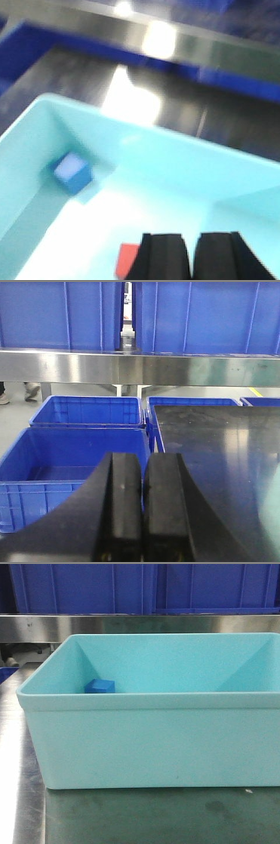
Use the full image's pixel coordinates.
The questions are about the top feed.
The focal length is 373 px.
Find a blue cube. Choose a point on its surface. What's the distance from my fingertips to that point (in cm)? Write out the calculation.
Where the fingertips would meet: at (189, 250), depth ≈ 12.0 cm
Blue cube: at (71, 172), depth ≈ 45.8 cm
Ahead = object depth − fingertip depth = 45.8 − 12.0 = 33.8 cm
Right of the fingertips ≈ -14.4 cm
Down from the fingertips ≈ -1.1 cm
Distance = √(ahead² + right² + down²) = √(33.8² + (-14.4)² + (-1.1)²) = 36.8 cm
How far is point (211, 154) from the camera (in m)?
0.394
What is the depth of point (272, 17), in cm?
59.0
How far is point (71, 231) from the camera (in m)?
0.447
